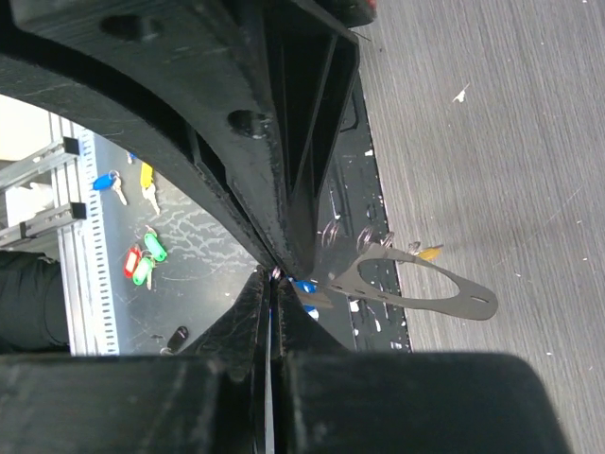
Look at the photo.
For this photo, is the yellow-orange key seen at 428,252 or pixel 174,277 closer to the camera? The yellow-orange key seen at 428,252.
Work out which of pixel 588,136 and pixel 241,262 is closer to the camera. Pixel 588,136.
How much farther than pixel 245,68 is pixel 576,112 from the camera, in centimetres? A rough figure will do. Write numbers in words. Thirty-three centimetres.
Please compare pixel 384,178 and pixel 39,188 and say which is nearer to the camera. Pixel 384,178.
Estimate how far pixel 576,112 lies from the yellow-orange key seen at 428,252 in the physical scene. Give it in centimetres. A rough figure will do. Write numbers in words. Nineteen centimetres.
